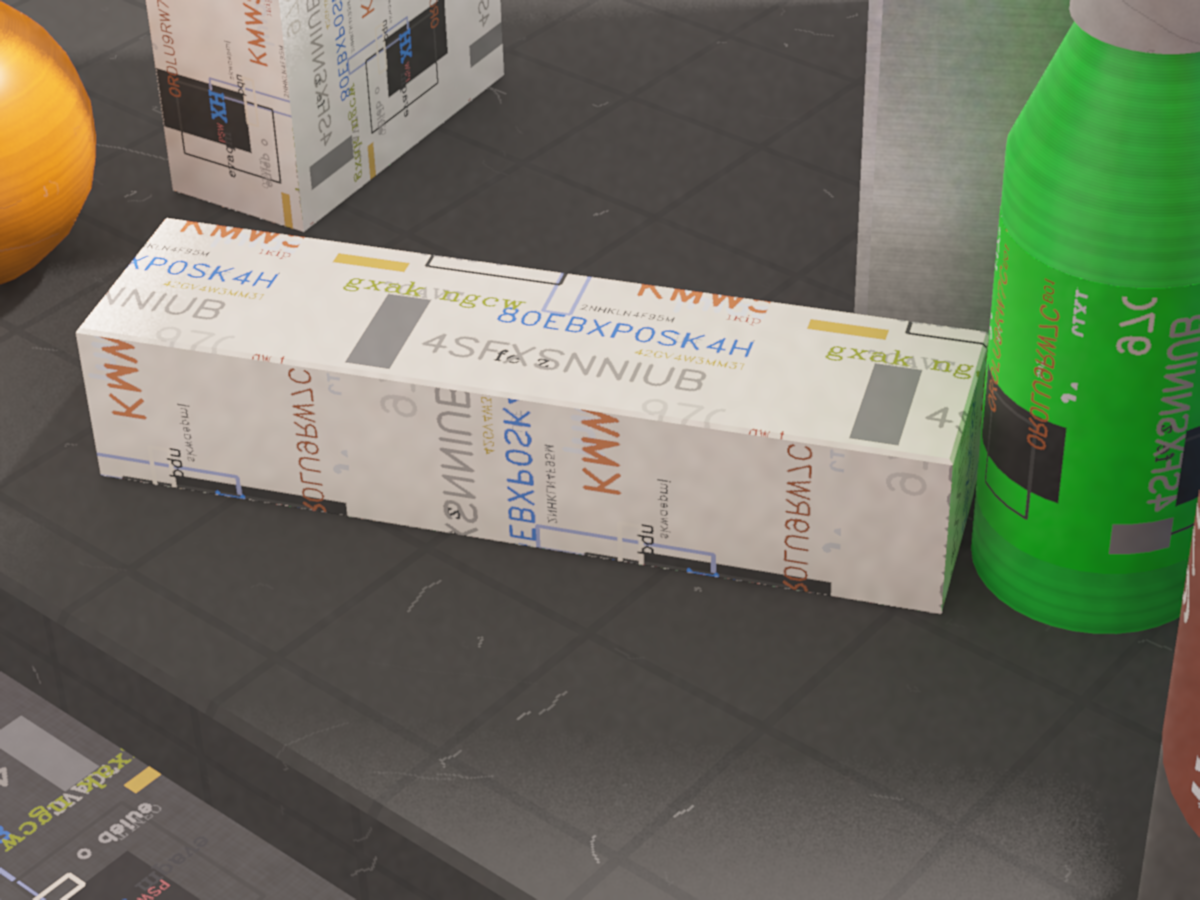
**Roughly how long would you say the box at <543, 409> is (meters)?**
0.182m.

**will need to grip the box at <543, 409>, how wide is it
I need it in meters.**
0.057m.

